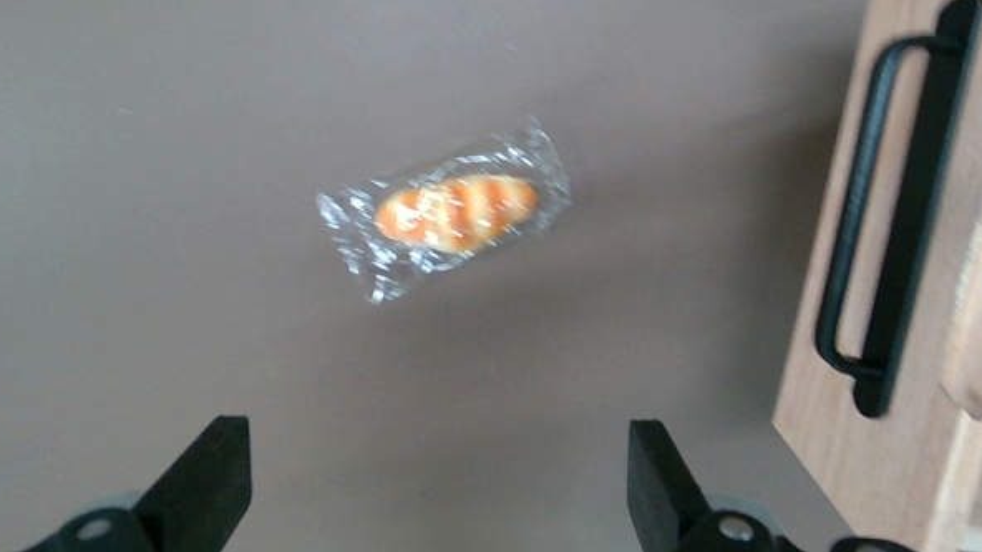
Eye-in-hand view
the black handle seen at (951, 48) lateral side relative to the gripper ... right
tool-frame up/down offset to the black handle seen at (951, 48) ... up 4 inches
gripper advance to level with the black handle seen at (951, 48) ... 5 inches
